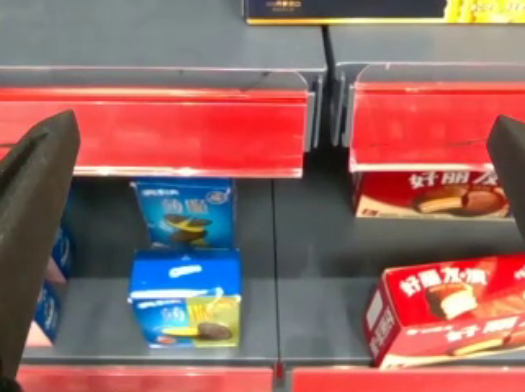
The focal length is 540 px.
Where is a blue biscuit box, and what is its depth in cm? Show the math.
Pixel: (183, 288)
Edge pixels: (130, 298), (239, 298)
Size in the image = 239 - 130 = 109 px
Actual size ≈ 9.6 cm
Depth = focal length * actual size / size in the image = 540 * 9.6 / 109 = 47.6 cm
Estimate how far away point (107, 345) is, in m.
0.544
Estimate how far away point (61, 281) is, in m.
0.577
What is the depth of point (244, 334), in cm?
56.3
